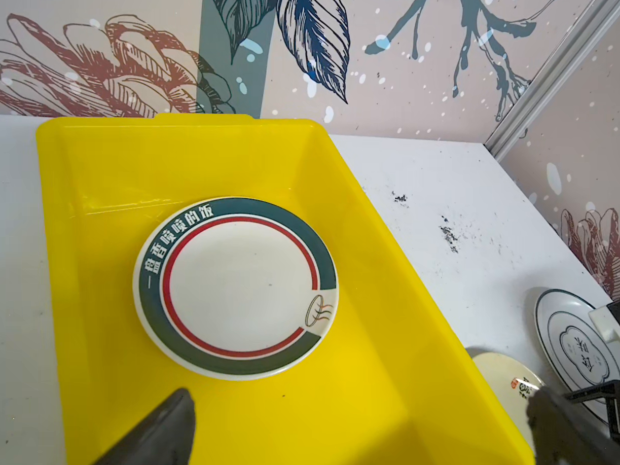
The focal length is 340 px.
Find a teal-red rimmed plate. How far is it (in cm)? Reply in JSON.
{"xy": [235, 282], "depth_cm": 31.9}
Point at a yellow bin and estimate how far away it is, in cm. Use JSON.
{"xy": [377, 432], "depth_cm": 29.8}
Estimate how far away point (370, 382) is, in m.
0.322
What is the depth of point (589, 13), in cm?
62.9
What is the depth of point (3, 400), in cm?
22.2
